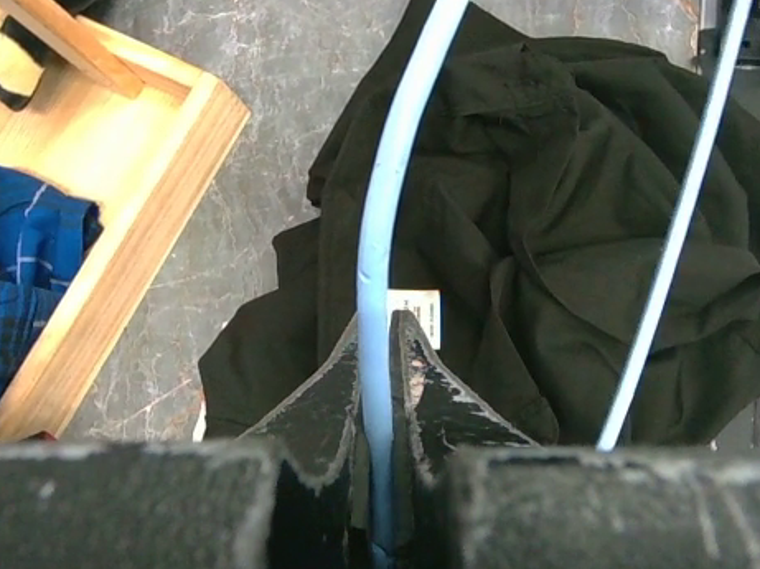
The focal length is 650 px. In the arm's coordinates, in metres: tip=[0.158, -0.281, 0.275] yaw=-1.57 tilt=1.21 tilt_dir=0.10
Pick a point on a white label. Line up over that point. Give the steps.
White label: pixel (429, 305)
Going straight down, the gripper lands at: (493, 397)
Gap right in the picture ~ -0.024 m
Gap up in the picture ~ 0.041 m
Picture right, in the arm's axes = (cos(yaw), sin(yaw)) = (cos(-1.57), sin(-1.57)) = (0.001, -1.000)
Picture up, in the arm's axes = (-sin(yaw), cos(yaw)) = (1.000, 0.001)
Move = gap right * picture right + gap up * picture up = -0.024 * (0.001, -1.000) + 0.041 * (1.000, 0.001) = (0.041, 0.024) m
Target = tip + move = (0.158, -0.281) + (0.041, 0.024) = (0.199, -0.257) m
Length of the move = sqrt(0.041**2 + 0.024**2) = 0.048 m
Lined up before moving (within 0.02 m)? 0.048 >= 0.02, so no
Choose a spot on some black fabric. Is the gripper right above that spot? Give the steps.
Black fabric: pixel (554, 141)
Going straight down, the gripper lands at: (493, 397)
Gap right in the picture ~ 0.045 m
Gap up in the picture ~ 0.112 m
Picture right, in the arm's axes = (cos(yaw), sin(yaw)) = (cos(-1.57), sin(-1.57)) = (0.001, -1.000)
Picture up, in the arm's axes = (-sin(yaw), cos(yaw)) = (1.000, 0.001)
Move = gap right * picture right + gap up * picture up = 0.045 * (0.001, -1.000) + 0.112 * (1.000, 0.001) = (0.112, -0.045) m
Target = tip + move = (0.158, -0.281) + (0.112, -0.045) = (0.270, -0.326) m
Length of the move = sqrt(0.112**2 + (-0.045)**2) = 0.121 m
Lined up (within 0.02 m)? 0.121 >= 0.02, so no
